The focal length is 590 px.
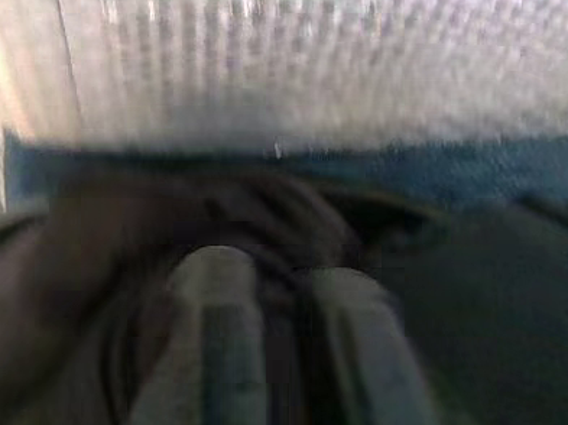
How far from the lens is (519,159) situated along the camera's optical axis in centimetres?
27.8

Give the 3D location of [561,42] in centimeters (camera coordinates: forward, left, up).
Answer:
(22.4, -10.1, 6.2)

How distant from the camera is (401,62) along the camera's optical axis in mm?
210

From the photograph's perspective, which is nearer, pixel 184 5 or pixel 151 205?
pixel 151 205

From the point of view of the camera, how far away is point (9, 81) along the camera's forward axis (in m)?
0.186

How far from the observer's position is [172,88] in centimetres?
19.8

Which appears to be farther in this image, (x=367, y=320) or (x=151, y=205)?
(x=151, y=205)

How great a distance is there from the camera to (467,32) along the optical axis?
20.8 centimetres

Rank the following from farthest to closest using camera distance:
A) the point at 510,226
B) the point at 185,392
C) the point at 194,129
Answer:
the point at 194,129
the point at 510,226
the point at 185,392

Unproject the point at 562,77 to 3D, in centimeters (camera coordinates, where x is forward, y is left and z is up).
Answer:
(24.0, -10.9, 5.3)

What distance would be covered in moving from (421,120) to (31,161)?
156 millimetres

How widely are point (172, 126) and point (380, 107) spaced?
7.9 cm

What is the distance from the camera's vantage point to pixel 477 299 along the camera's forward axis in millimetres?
123

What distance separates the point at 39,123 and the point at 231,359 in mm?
168

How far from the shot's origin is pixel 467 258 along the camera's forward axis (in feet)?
0.432

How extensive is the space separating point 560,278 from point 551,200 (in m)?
0.028

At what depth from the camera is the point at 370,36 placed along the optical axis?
0.199 m
